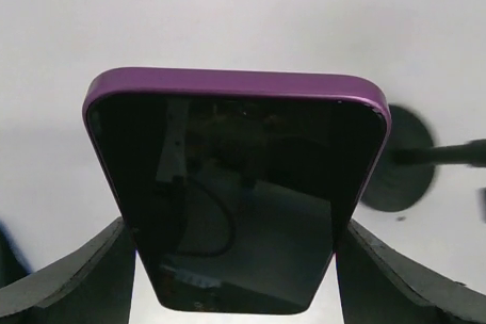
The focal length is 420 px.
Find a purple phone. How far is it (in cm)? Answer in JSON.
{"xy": [238, 171], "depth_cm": 10.6}
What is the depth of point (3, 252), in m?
0.340
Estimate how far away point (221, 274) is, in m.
0.157
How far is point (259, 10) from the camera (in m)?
0.405
